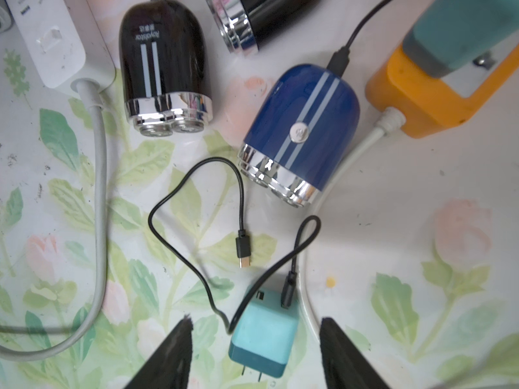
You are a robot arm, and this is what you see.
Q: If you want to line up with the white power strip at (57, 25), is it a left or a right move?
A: left
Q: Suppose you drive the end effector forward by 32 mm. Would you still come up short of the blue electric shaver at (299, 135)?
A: yes
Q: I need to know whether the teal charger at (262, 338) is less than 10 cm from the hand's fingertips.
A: yes
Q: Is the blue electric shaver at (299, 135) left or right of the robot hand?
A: right
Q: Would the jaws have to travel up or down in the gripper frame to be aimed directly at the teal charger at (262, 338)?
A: down
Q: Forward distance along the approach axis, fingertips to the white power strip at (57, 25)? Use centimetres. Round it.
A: 11
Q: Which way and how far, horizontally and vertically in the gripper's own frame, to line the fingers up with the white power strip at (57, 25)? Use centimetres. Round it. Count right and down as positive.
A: -13, -12
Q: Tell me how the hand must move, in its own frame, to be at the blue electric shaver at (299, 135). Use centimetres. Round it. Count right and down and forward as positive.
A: 2, -7, 6
